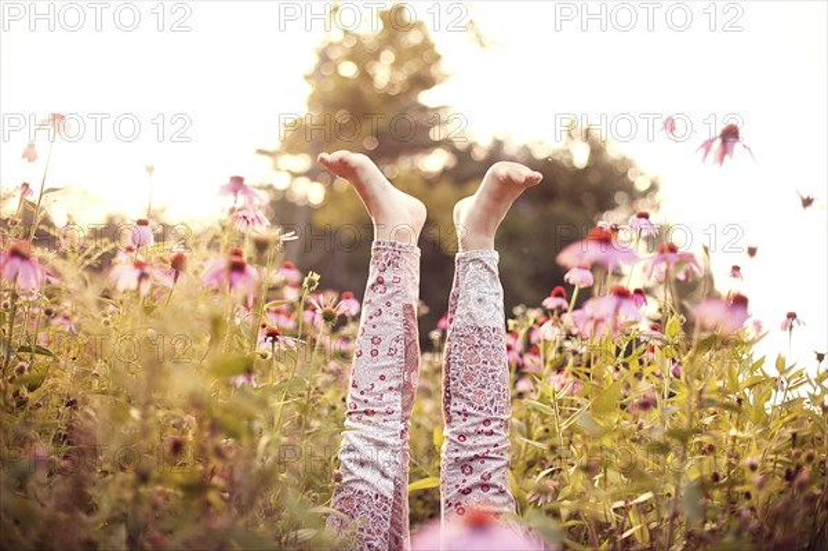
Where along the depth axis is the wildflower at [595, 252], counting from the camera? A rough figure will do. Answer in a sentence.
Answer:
The wildflower at [595, 252] sits about 1.5 meters away.
